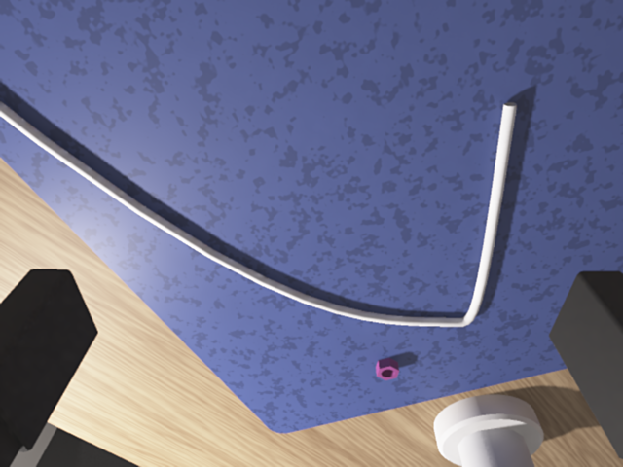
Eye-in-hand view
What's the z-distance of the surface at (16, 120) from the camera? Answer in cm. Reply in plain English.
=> The depth is 22.0 cm.
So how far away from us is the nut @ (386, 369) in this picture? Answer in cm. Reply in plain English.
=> Approximately 32.6 cm.
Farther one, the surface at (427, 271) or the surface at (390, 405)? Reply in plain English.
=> That's the surface at (390, 405).
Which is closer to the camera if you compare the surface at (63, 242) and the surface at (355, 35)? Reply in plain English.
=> The surface at (355, 35) is closest.
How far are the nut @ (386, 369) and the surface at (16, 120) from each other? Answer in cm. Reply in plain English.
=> That's roughly 29.3 cm.
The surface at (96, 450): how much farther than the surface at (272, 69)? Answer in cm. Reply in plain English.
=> 159.3 cm behind.
